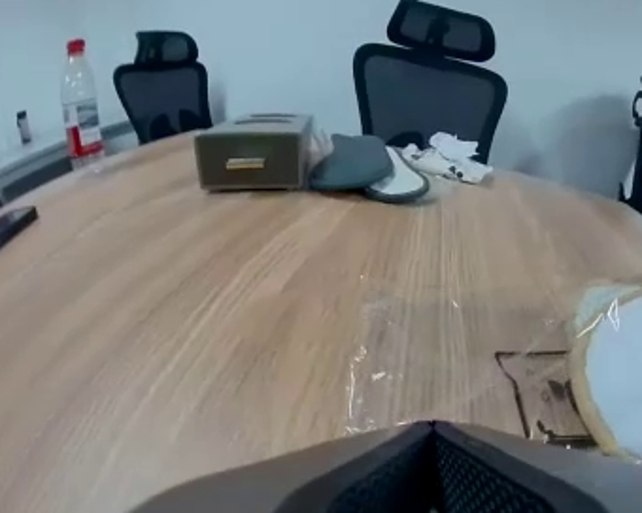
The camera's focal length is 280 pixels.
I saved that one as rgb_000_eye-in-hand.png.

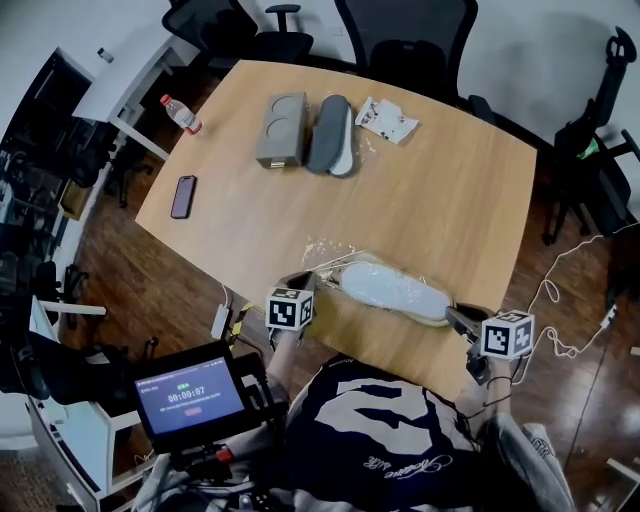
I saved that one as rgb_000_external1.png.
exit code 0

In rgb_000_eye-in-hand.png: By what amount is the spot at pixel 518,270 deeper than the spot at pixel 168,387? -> The spot at pixel 518,270 sits deeper in the scene than the spot at pixel 168,387, by 6.7 centimetres.
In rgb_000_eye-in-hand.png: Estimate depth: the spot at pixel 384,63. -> The spot at pixel 384,63 appears at a camera distance of 81.7 centimetres.
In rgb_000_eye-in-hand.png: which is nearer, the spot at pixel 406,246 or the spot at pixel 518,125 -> Out of the spot at pixel 406,246 and the spot at pixel 518,125, closest to the camera is the spot at pixel 406,246.
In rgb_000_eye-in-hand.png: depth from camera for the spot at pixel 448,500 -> The z-distance from the camera to the spot at pixel 448,500 is 7.3 centimetres.
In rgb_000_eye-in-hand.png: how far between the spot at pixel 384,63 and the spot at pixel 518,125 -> The spot at pixel 518,125 lies at a distance from the spot at pixel 384,63 of about 80.3 centimetres.
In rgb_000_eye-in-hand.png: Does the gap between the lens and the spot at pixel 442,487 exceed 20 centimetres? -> no
